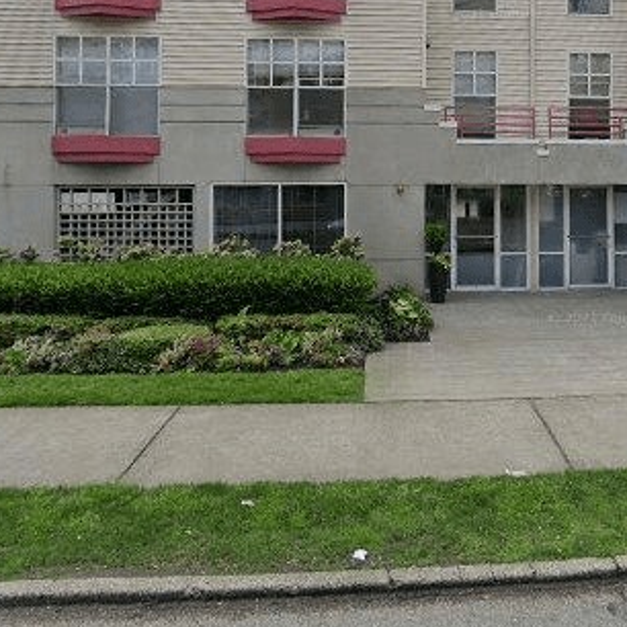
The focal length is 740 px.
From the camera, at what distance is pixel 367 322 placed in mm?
11579

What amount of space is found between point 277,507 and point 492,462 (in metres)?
1.89

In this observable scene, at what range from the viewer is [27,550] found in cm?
529

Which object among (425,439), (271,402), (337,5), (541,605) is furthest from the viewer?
(337,5)

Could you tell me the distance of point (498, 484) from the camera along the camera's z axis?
19.0 feet

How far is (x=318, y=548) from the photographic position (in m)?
5.02

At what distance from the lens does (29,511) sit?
586 cm

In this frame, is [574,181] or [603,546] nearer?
[603,546]

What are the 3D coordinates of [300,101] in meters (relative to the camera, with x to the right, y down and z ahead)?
(-0.28, -4.41, 15.06)

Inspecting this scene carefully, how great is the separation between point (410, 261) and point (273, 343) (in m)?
5.58

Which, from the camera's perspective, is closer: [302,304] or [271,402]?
[271,402]

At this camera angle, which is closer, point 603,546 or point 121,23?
point 603,546

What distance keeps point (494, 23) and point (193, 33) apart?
692cm

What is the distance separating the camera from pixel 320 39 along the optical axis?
14.8 meters

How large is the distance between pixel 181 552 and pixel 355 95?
1153cm

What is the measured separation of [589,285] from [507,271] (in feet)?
6.40

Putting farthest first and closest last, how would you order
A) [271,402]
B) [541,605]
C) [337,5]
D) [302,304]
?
[337,5] > [302,304] > [271,402] > [541,605]

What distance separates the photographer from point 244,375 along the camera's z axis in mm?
9588

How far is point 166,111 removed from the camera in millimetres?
15269

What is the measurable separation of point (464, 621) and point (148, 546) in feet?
6.82

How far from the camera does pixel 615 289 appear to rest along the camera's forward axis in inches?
640

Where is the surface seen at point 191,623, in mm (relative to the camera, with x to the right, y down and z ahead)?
(-610, 1622, 4501)

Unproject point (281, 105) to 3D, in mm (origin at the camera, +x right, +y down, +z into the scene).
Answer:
(-658, -4336, 15147)
